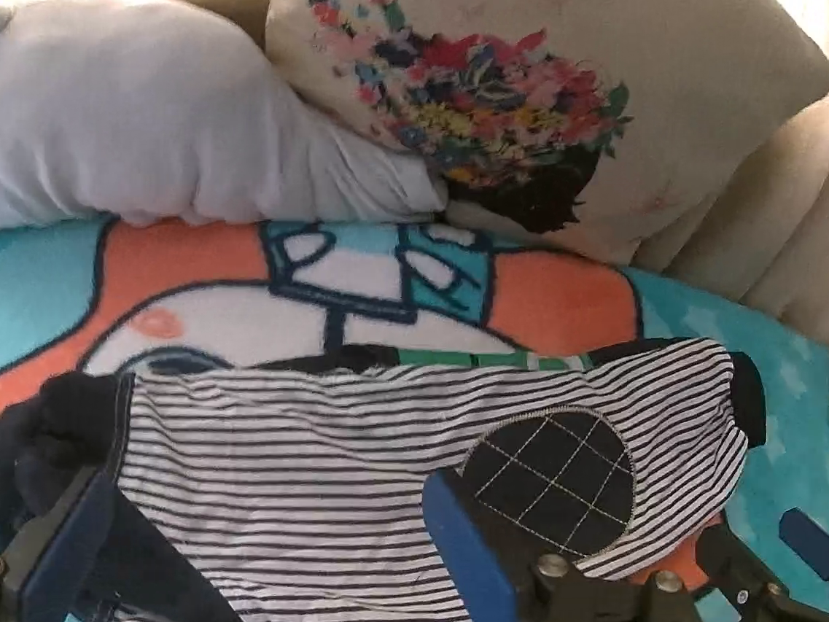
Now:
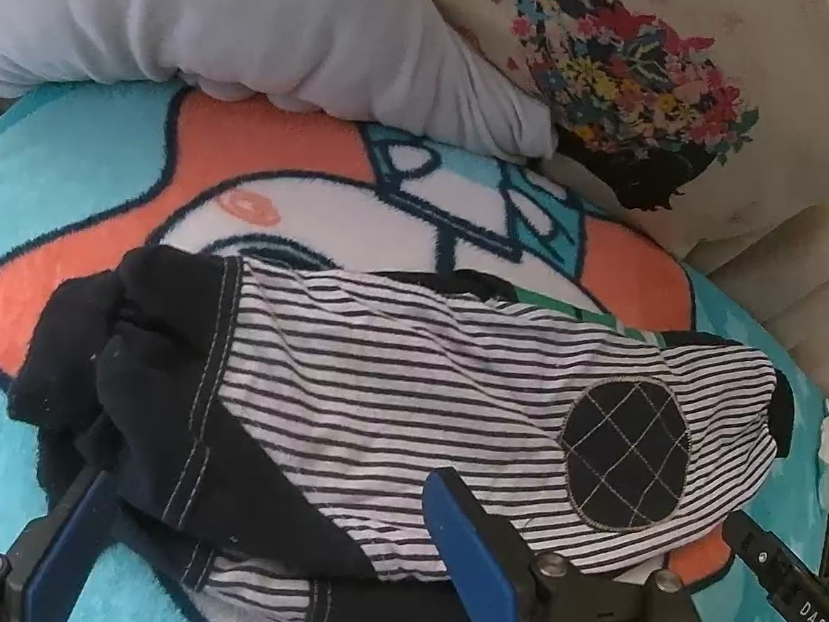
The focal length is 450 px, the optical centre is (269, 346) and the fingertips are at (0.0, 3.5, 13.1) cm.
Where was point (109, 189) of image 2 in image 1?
[48, 323]
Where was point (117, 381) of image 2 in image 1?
[31, 480]
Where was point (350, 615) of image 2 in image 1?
out of view
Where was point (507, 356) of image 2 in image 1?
[382, 420]
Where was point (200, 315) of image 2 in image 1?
[98, 424]
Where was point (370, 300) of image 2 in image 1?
[242, 392]
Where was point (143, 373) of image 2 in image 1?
[50, 472]
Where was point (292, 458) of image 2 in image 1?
[178, 532]
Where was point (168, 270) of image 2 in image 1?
[74, 392]
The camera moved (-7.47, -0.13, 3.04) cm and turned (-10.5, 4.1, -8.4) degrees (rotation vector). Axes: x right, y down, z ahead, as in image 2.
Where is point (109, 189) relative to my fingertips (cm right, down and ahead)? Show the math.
Match in image 1: (48, 323)
Lens distortion: too large to triangulate
Depth by eye: about 23.9 cm
Right of the camera: about -9.3 cm
Down from the camera: about -9.1 cm
Offset = (right, down, depth) - fingertips = (-9.3, -9.1, 23.9) - (0.0, 3.5, 13.1) = (-9.3, -12.6, 10.8) cm
Is that point where the fingertips would close? no
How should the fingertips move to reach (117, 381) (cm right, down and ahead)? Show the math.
Match in image 1: (31, 480)
Lens distortion: too large to triangulate
Depth by eye: about 14.4 cm
Right of the camera: about -5.1 cm
Down from the camera: about 1.2 cm
Offset = (right, down, depth) - fingertips = (-5.1, 1.2, 14.4) - (0.0, 3.5, 13.1) = (-5.1, -2.3, 1.3) cm
Is that point where the fingertips would close? no
